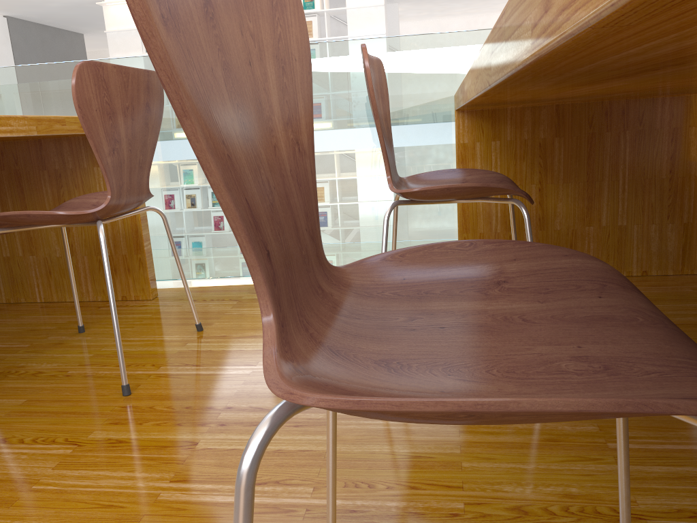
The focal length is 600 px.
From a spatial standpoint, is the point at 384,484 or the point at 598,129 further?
the point at 598,129

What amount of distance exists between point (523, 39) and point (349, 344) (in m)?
0.24

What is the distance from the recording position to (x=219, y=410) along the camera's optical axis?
1.19m

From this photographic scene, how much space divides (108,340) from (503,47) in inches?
58.9

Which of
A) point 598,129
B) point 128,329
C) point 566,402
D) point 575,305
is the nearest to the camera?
point 566,402

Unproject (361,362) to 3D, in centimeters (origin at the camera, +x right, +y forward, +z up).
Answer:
(1, 42, -7)

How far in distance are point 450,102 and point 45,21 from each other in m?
9.07

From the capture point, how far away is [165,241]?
6.98 ft

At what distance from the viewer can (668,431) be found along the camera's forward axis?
3.31 feet

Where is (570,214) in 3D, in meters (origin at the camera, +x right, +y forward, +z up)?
(0.71, 1.93, 0.15)

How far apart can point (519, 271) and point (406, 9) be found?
33.6 feet

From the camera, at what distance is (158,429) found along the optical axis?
1.13 metres

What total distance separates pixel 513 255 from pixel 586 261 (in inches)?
2.8

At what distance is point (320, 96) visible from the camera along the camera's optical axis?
1982 mm

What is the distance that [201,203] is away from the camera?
2.09 meters

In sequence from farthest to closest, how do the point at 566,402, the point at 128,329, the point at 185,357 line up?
the point at 128,329
the point at 185,357
the point at 566,402

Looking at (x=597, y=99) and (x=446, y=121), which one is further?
(x=446, y=121)

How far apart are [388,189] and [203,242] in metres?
0.67

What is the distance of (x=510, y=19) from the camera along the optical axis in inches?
15.1

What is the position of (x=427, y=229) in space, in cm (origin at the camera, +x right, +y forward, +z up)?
(27, 206, 11)

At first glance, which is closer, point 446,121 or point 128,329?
point 128,329

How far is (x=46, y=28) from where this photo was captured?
9.28m

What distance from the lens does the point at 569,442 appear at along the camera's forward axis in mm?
996
